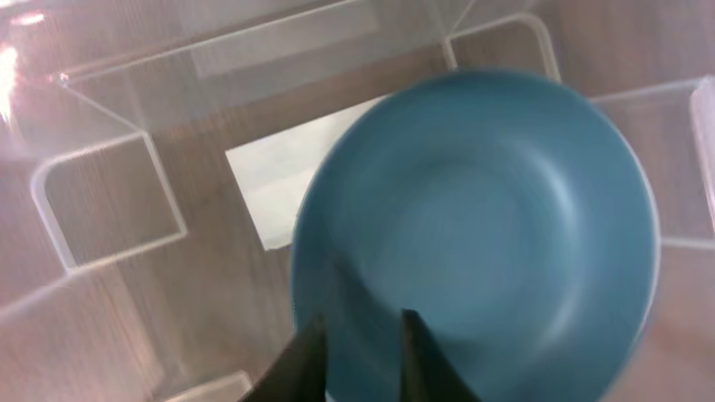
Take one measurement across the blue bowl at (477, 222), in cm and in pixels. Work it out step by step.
Actual span ~ 20.5 cm
Edge pixels: (295, 236), (656, 236)
Apparent span = 656 - 295 = 361 px
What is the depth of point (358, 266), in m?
0.22
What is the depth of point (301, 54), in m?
0.24
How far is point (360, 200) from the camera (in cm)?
21.7
